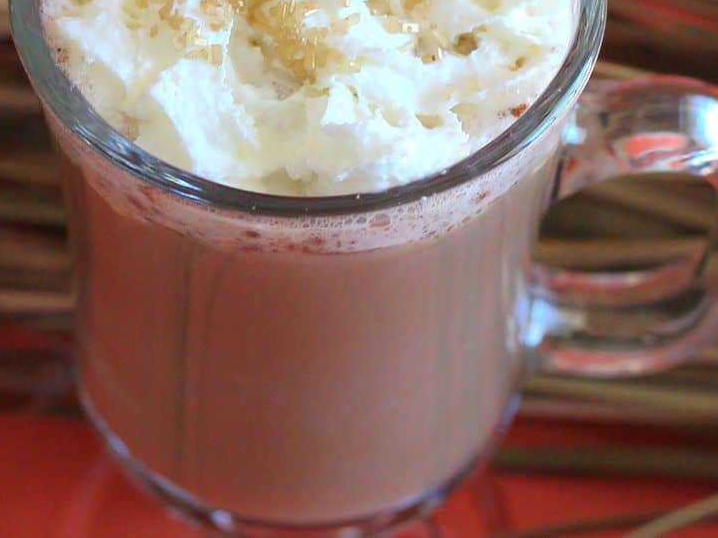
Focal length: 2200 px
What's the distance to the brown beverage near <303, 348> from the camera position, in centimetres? 30.6
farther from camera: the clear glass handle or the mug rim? clear glass handle
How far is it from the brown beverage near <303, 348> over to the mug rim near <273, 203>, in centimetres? 4.3
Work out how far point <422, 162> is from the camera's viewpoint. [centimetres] 27.1
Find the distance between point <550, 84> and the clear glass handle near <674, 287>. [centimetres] 8.0
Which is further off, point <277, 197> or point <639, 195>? point <639, 195>
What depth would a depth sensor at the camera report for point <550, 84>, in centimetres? 28.0
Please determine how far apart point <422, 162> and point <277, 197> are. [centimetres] 1.9
